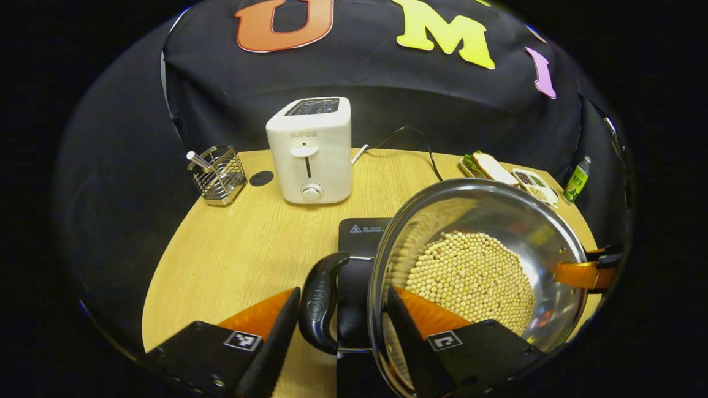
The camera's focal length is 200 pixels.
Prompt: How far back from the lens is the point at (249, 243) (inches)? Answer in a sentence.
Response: Seen from the camera, the point at (249, 243) lies at a depth of 9.7in.

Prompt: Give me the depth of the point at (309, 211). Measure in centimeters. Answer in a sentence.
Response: Relative to the camera, the point at (309, 211) sits at a depth of 30.4cm.

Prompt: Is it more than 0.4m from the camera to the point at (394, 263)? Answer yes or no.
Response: No

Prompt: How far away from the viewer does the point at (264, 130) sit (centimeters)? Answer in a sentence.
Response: The point at (264, 130) appears at a camera distance of 49.1cm.

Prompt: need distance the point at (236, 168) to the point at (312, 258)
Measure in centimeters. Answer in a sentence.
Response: The distance of the point at (236, 168) from the point at (312, 258) is about 24.7cm.

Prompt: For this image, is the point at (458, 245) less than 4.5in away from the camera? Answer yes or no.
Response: No

